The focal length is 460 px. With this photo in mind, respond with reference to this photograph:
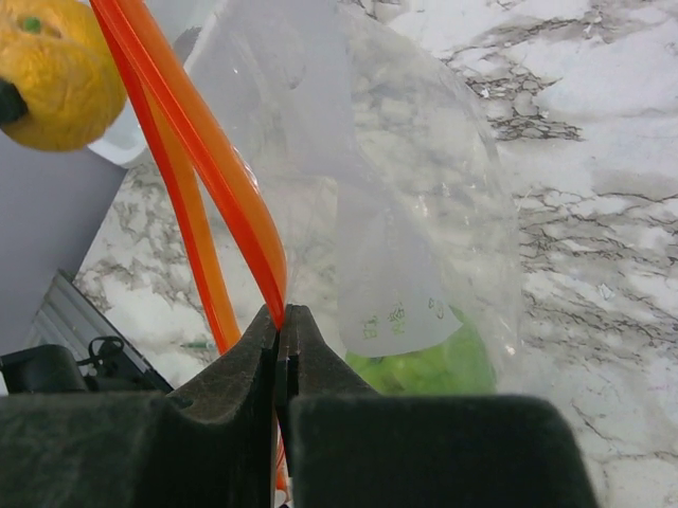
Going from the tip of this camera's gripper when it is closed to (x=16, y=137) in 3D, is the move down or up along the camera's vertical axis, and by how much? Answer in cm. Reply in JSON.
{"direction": "up", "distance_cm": 6.6}

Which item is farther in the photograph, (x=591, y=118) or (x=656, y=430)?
(x=591, y=118)

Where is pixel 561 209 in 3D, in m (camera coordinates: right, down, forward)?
(0.164, -0.033, 0.350)

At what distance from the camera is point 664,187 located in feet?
1.055

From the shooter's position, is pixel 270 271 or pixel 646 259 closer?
pixel 270 271

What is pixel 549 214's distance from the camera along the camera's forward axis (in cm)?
35.4

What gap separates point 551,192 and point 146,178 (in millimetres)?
510

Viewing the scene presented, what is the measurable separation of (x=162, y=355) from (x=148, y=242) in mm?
155

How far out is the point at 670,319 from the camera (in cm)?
30.1

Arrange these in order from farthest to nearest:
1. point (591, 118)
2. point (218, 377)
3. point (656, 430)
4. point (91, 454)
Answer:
point (591, 118) → point (656, 430) → point (218, 377) → point (91, 454)

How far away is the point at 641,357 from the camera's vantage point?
30.3 centimetres

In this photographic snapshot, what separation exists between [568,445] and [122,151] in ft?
1.448

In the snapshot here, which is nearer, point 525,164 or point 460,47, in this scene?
point 525,164

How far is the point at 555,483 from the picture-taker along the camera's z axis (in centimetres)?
3.1

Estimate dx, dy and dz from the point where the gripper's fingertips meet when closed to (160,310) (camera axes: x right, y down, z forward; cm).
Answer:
(-19.9, 4.9, 39.3)

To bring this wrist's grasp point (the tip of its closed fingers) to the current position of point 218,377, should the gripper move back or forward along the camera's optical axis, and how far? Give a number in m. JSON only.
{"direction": "back", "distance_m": 0.063}

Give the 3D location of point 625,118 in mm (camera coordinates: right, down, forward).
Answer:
(207, -99, 346)

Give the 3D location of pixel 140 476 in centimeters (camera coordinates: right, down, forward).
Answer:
(-1.4, 1.5, 3.0)

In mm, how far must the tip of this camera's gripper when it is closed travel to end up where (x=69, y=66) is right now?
124

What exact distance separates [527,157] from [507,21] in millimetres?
134

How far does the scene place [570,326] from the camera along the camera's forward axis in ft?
1.074

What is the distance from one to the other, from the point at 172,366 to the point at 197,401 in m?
0.477

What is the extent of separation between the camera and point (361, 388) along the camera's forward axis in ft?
0.265

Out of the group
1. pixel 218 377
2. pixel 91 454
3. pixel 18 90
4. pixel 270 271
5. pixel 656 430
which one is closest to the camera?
pixel 91 454

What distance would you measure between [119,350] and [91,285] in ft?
0.432

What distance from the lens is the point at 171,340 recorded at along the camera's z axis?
51.8 centimetres

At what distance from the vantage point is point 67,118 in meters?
0.170
